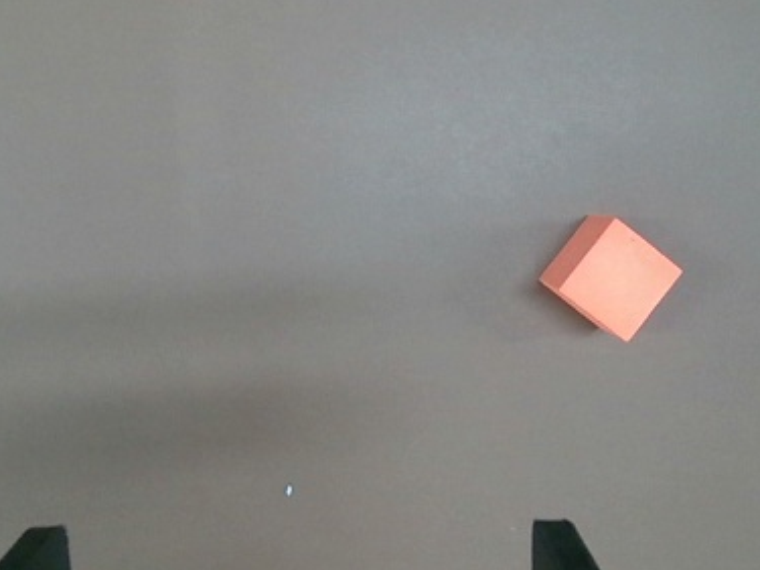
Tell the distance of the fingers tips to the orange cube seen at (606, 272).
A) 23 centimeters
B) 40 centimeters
B
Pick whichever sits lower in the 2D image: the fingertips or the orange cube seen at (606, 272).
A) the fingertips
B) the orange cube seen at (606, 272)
A
